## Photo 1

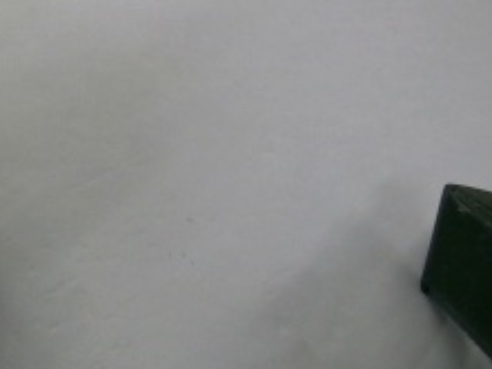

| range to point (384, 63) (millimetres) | 133 |
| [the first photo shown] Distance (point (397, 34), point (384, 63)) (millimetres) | 12 |
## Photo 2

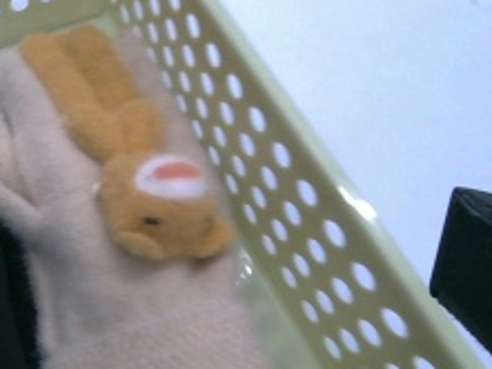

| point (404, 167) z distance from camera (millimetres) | 250 |
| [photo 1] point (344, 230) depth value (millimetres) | 107 |
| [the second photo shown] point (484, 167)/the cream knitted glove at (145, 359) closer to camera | cream knitted glove at (145, 359) |
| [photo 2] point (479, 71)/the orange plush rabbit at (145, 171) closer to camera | orange plush rabbit at (145, 171) |
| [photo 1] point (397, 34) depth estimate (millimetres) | 139 |
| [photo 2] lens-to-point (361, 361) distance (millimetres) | 167 |
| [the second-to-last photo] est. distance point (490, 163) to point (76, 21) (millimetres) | 108 |
